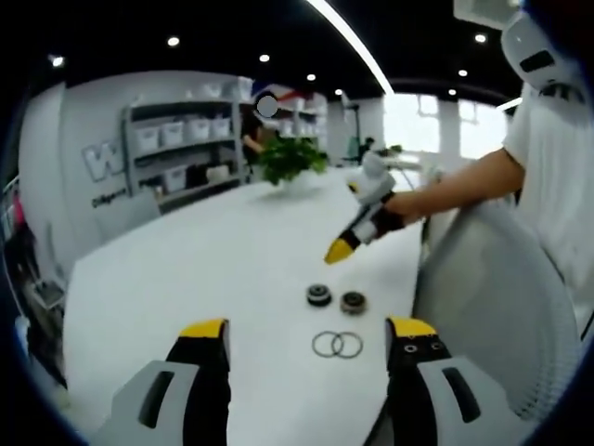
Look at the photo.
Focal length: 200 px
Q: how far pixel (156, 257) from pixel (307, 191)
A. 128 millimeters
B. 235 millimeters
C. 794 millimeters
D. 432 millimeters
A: C
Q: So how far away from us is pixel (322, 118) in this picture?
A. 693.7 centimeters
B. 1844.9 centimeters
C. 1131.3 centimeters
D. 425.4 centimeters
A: D
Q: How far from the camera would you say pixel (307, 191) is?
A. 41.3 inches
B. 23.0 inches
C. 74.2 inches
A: A
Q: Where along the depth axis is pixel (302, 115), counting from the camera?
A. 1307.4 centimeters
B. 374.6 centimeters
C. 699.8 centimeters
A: B
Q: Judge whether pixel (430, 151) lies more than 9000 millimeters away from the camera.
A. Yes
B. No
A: B
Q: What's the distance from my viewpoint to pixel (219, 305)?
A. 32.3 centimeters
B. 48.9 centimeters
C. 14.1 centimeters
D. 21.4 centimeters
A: A
